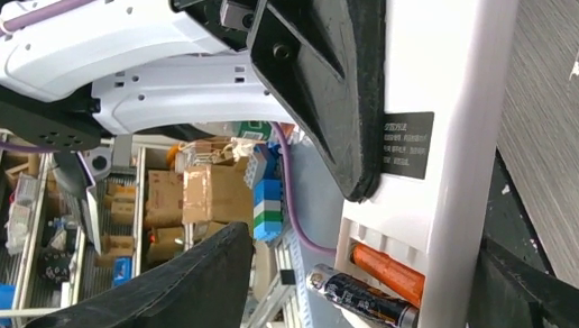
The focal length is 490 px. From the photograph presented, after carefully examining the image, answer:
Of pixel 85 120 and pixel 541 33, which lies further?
pixel 85 120

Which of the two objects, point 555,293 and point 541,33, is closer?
point 555,293

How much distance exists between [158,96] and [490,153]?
0.371 meters

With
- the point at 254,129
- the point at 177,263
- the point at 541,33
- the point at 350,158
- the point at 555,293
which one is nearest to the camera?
the point at 555,293

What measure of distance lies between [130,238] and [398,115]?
4286mm

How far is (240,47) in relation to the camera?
33.5cm

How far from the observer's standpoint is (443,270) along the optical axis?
0.110 metres

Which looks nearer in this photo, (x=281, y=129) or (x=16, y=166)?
(x=281, y=129)

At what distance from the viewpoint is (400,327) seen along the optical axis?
12.1 cm

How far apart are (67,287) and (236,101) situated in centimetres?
396.2

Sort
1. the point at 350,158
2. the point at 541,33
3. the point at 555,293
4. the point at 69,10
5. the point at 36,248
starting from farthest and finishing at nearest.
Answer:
the point at 36,248, the point at 541,33, the point at 69,10, the point at 350,158, the point at 555,293

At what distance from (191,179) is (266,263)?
262.9cm

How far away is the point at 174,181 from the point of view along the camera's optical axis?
4367 millimetres

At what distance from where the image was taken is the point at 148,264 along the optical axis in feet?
13.584

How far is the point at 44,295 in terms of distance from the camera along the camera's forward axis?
392.1 centimetres

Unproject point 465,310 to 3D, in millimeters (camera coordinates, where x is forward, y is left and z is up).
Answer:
(112, -43, -36)

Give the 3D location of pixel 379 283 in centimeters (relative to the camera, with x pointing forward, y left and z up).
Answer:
(13.8, -2.6, -3.5)

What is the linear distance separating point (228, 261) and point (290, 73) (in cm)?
8.3

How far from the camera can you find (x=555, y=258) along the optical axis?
34.5 centimetres

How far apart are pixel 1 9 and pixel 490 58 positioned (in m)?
0.399

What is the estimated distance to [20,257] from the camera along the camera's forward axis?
156.06 inches

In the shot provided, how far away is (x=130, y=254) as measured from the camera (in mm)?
4114

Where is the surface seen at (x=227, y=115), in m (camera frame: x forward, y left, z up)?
(0.450, 0.054, 0.043)
